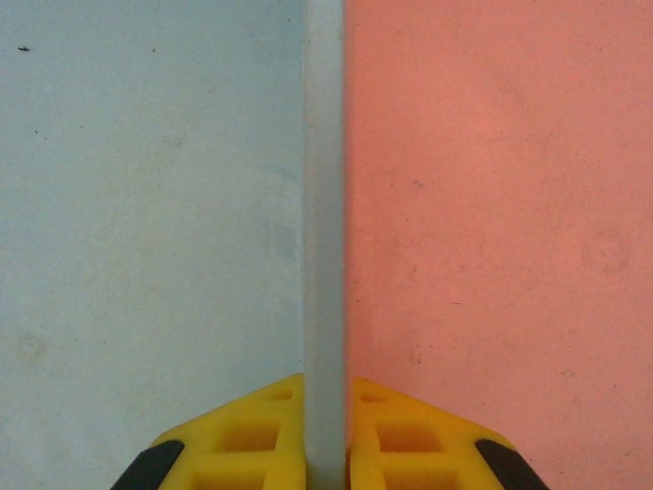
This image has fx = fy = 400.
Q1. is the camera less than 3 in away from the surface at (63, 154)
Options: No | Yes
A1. No

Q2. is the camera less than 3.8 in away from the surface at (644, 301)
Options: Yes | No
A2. No

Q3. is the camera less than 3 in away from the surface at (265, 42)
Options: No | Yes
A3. No

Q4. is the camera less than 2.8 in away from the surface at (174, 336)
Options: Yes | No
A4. No

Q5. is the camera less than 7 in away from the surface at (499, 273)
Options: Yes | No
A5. Yes

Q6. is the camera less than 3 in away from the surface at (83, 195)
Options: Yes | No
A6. No

